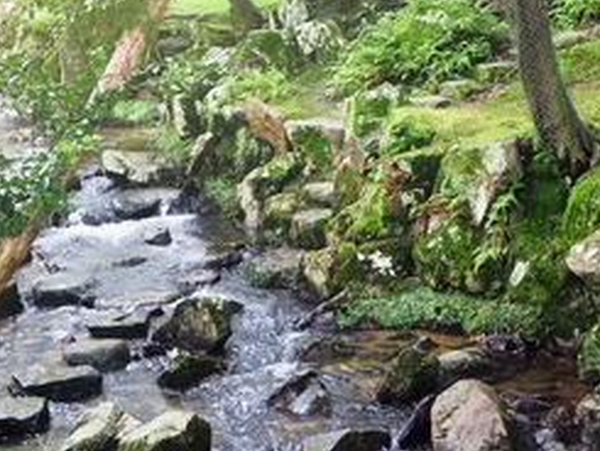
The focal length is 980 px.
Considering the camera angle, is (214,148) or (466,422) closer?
(466,422)

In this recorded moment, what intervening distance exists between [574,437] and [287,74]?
12.0 m

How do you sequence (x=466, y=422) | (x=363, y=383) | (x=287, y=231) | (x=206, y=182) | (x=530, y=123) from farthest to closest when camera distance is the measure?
(x=206, y=182) → (x=287, y=231) → (x=530, y=123) → (x=363, y=383) → (x=466, y=422)

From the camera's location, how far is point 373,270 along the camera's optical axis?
1244cm

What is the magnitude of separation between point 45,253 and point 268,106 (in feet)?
14.2

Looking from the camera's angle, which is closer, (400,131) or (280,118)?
(400,131)

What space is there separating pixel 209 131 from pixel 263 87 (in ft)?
4.37

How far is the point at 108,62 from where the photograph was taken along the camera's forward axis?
8.21 m

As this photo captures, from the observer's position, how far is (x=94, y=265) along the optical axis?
15041 millimetres

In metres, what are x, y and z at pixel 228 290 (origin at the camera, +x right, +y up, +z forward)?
(-0.93, -0.84, 13.51)

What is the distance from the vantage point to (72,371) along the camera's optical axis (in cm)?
1098

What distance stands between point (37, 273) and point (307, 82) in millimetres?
6340

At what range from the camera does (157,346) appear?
1175 centimetres

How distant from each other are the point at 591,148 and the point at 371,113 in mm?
4269

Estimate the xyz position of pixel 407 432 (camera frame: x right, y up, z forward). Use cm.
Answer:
(99, -184, 905)

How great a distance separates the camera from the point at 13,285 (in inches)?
541

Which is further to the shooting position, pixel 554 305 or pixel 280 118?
pixel 280 118

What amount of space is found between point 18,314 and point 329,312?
4.10 metres

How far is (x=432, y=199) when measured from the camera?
12314 mm

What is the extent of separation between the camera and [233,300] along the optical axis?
1297 cm

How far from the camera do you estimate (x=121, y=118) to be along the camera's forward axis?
21991mm

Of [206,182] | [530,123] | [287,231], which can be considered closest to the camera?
[530,123]

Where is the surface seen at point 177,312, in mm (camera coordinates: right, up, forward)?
(-1400, -983, 11857)
